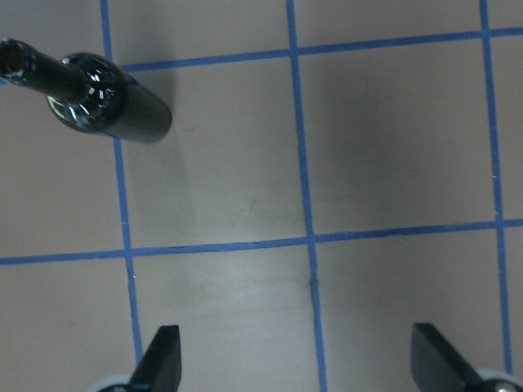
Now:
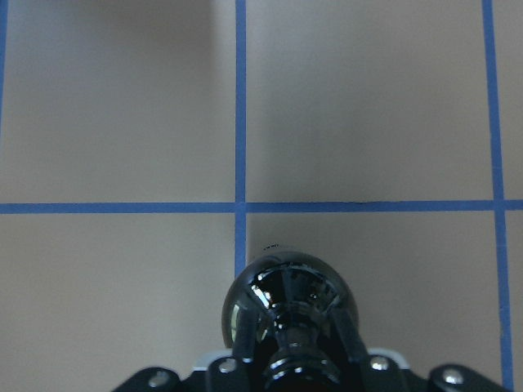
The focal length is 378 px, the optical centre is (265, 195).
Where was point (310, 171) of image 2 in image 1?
[158, 39]
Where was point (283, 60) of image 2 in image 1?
out of view
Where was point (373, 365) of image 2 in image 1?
on the gripper
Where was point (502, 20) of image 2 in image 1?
out of view
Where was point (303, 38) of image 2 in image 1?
out of view
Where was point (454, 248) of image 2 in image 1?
[264, 86]
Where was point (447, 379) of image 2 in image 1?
on the gripper
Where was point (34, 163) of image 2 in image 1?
out of view
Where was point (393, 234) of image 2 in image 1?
[220, 80]
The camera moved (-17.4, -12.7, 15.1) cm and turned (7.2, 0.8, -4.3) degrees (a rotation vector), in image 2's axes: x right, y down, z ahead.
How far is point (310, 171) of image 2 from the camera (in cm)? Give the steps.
Match in image 1: (158, 39)
Lens distortion: small
Without the rotation = (158, 39) rotated by (-7.2, -0.8, 4.3) degrees = (167, 84)
Disparity in x = 167 - 310 = -143 px
Pixels from centre = 167 - 265 = -98 px
Depth = (focal length × move right - pixels from centre × move ahead) / disparity = (378 × (-17.4) - (-98) × 15.1) / (-143) = (-6577.2 - (-1479.8)) / (-143) = -5097.4 / (-143) = 35.6 cm
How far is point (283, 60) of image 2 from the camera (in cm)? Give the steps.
Match in image 1: out of view, so can't triangulate
Depth by eye ≈ 36.7 cm
